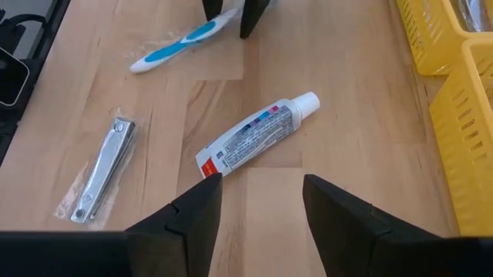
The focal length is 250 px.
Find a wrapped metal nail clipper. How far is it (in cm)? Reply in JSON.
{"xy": [101, 169], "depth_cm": 18.3}
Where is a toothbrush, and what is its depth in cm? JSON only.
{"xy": [163, 54], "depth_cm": 22.6}
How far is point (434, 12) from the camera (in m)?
0.171
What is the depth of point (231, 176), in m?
0.185
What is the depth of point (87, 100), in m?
0.221
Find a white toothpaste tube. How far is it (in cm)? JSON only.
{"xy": [254, 134], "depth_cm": 17.2}
